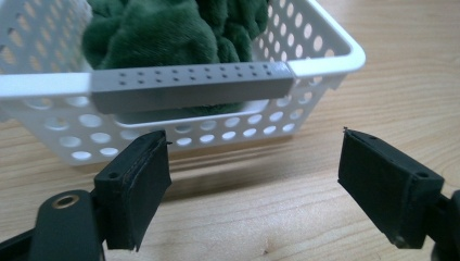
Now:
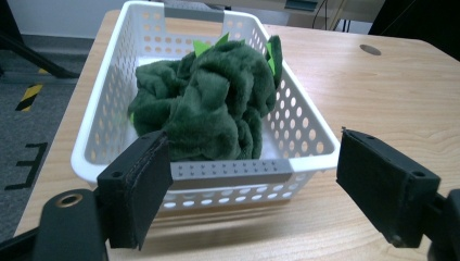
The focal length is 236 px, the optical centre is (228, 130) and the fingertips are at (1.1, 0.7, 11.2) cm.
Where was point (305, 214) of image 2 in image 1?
[312, 152]
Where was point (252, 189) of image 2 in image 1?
[241, 120]
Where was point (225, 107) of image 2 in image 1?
[193, 2]
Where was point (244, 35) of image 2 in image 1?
out of view
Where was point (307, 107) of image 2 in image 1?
[309, 8]
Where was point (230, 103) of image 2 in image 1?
[202, 6]
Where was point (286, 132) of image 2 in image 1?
[284, 53]
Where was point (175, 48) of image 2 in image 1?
out of view
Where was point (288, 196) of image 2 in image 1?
[289, 130]
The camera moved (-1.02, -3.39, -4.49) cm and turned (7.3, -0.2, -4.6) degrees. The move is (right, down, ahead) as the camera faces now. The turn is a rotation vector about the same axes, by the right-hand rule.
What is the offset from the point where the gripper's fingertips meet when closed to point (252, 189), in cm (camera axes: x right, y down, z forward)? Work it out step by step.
In image 1: (241, 120)
Lens distortion: small
Without the rotation = (241, 120) rotated by (-7.3, 0.2, 4.6) degrees = (241, 151)
Parallax in y = 151 − 189 = -38 px
Pixels from centre = 151 − 130 = 21 px
Depth = (focal length × move down − pixels from centre × move ahead) ÷ parallax = (236 × (-3.39) − 21 × (-4.49)) ÷ (-38) = (-800.04 − (-94.29)) ÷ (-38) = -705.75 ÷ (-38) = 18.6 cm
Right of the camera = (x − centre x) × depth ÷ focal length = (252 − 228) × 18.6 ÷ 236 = 1.9 cm
Down from the camera = (y − centre y) × depth ÷ focal length = (189 − 130) × 18.6 ÷ 236 = 4.7 cm
From the fingertips = (right, down, depth) − fingertips = (1.9, 4.7, 18.6) − (1.1, 0.7, 11.2) = (0.8, 4.0, 7.4) cm
Between the fingers? no
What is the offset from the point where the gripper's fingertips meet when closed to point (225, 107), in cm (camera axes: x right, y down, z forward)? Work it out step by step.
In image 1: (193, 2)
Lens distortion: small
Without the rotation = (193, 2) rotated by (-7.3, 0.2, 4.6) degrees = (204, 36)
Parallax in y = 36 − 107 = -71 px
Pixels from centre = 36 − 130 = -94 px
Depth = (focal length × move down − pixels from centre × move ahead) ÷ parallax = (236 × (-3.39) − (-94) × (-4.49)) ÷ (-71) = (-800.04 − 422.06) ÷ (-71) = -1222.1 ÷ (-71) = 17.2 cm
Right of the camera = (x − centre x) × depth ÷ focal length = (225 − 228) × 17.2 ÷ 236 = -0.2 cm
Down from the camera = (y − centre y) × depth ÷ focal length = (107 − 130) × 17.2 ÷ 236 = -1.7 cm
From the fingertips = (right, down, depth) − fingertips = (-0.2, -1.7, 17.2) − (1.1, 0.7, 11.2) = (-1.3, -2.4, 6.0) cm
Between the fingers? no
